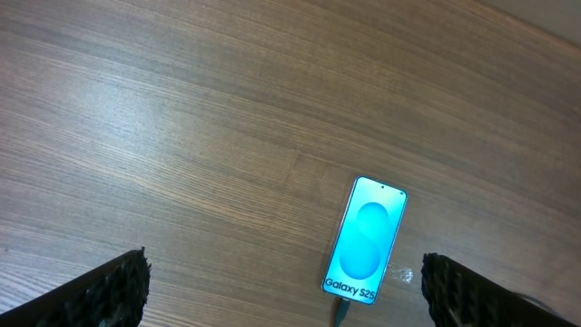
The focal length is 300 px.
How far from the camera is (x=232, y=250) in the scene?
0.343 metres

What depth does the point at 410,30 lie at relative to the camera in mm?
390

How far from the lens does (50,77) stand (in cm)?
32.6

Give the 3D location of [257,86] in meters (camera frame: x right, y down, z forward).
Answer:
(-0.041, -0.094, 0.358)

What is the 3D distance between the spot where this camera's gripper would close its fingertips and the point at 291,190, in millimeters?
262

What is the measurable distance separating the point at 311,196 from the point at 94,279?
0.298 meters

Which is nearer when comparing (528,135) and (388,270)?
(388,270)

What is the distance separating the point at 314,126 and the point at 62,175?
0.291m

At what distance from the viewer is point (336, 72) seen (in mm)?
373

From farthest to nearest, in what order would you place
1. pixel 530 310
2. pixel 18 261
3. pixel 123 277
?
pixel 18 261 → pixel 123 277 → pixel 530 310

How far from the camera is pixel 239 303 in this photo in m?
0.341

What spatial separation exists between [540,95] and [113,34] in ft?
1.862

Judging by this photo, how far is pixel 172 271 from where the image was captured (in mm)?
333

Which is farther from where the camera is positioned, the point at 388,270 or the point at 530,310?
the point at 388,270

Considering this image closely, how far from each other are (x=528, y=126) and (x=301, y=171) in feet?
1.081

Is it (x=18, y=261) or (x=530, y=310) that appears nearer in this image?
(x=530, y=310)

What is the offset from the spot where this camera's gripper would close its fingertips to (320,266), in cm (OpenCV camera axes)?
(3.7, 9.0, 26.1)

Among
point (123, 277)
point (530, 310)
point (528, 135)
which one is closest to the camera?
point (530, 310)

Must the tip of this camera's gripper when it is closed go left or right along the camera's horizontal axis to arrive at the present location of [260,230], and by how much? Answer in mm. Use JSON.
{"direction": "left", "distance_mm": 35}

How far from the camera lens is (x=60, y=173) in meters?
0.322

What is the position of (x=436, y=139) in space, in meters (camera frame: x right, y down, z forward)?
(0.192, -0.033, 0.387)

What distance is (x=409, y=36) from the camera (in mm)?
390

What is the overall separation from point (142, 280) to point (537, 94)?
0.528 metres

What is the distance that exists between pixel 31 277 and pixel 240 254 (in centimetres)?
22.2

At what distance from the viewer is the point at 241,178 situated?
1.146ft

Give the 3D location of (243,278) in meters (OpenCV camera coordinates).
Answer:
(-0.055, 0.133, 0.343)

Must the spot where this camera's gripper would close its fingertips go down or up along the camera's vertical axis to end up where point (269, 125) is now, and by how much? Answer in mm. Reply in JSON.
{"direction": "up", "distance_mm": 80}
